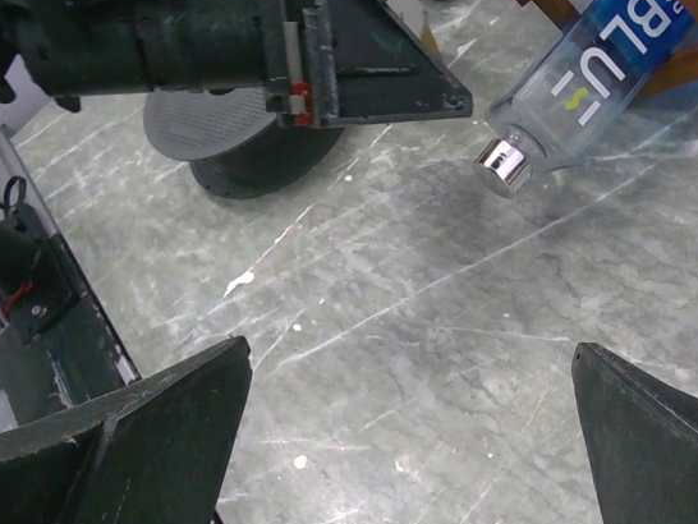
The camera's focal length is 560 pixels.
1. Does the bottle at pixel (560, 107) lie left or right of the jaws?
right
2. How far from the tips of my gripper is the silver cap at pixel (500, 166)?
approximately 21.9 cm
3. Does the TCP fall short of the bottle at pixel (560, 107) after 40 cm along its heading? (yes/no)
no
